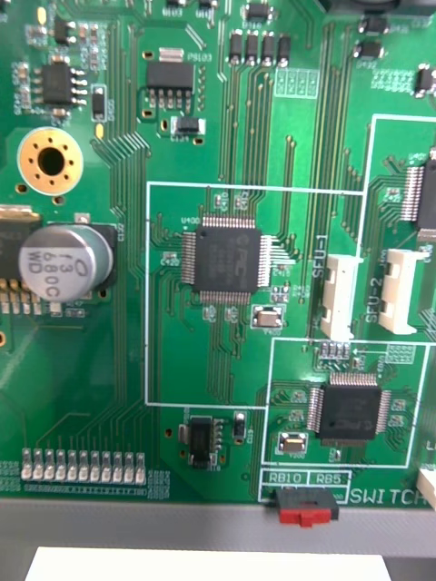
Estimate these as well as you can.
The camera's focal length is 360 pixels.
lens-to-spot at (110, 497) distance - 0.064 m
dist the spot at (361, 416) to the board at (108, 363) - 0.043 m
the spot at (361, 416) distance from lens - 0.060 m
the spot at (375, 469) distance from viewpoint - 0.063 m
